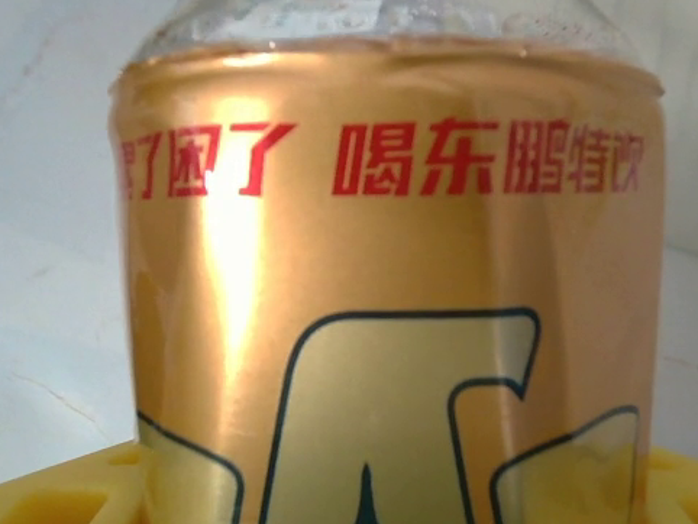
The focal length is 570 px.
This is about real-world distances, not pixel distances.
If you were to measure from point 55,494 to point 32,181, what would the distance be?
0.335 m

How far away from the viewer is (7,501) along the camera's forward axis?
69 mm

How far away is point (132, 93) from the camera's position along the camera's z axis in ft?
0.202

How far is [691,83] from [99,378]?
0.297 metres

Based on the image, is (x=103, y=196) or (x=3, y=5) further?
(x=3, y=5)

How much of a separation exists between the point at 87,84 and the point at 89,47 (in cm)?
3.2

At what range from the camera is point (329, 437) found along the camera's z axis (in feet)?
0.177

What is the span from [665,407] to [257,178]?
0.685 feet

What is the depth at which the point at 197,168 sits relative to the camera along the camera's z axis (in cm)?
5.6

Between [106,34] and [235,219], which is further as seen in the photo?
[106,34]

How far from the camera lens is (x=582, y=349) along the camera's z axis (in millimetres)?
57

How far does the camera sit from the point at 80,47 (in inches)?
15.21

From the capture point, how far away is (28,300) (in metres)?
0.325

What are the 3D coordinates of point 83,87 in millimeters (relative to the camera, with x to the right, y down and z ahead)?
(-170, -112, 371)

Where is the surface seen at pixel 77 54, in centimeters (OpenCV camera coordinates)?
(-18.0, -13.8, 38.5)

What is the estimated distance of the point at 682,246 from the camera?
22.3cm

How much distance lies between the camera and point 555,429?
0.055 m

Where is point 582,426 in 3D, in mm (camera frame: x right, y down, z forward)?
(24, 17, 57)

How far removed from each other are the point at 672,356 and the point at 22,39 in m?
0.449

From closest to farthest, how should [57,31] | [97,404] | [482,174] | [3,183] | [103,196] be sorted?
1. [482,174]
2. [97,404]
3. [103,196]
4. [3,183]
5. [57,31]

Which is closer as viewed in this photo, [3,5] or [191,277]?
[191,277]

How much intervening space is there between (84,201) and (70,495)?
0.297 metres

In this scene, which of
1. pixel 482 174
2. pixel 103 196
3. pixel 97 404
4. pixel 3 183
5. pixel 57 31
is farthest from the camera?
pixel 57 31
